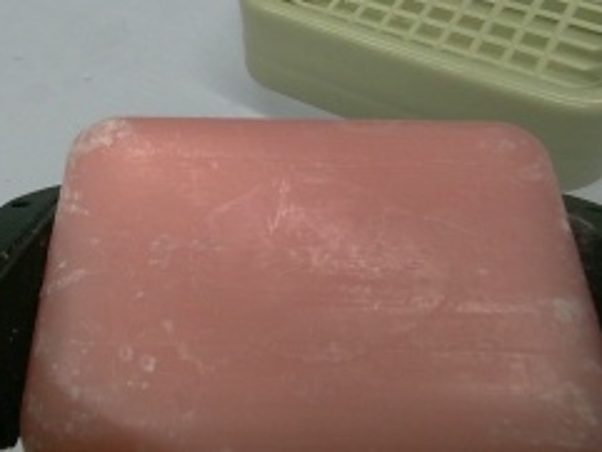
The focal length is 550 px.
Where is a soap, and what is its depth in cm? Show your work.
Location: (318, 315)
Edges: (42, 300), (591, 305)
Size in the image = sqrt((591 - 42)**2 + (305 - 300)**2) = 549 px
Physical size ~ 7.1 cm
Depth = focal length * physical size / size in the image = 550 * 7.1 / 549 = 7.1 cm
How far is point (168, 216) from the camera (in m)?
0.074
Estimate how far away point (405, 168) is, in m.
0.077
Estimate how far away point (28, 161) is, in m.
0.188
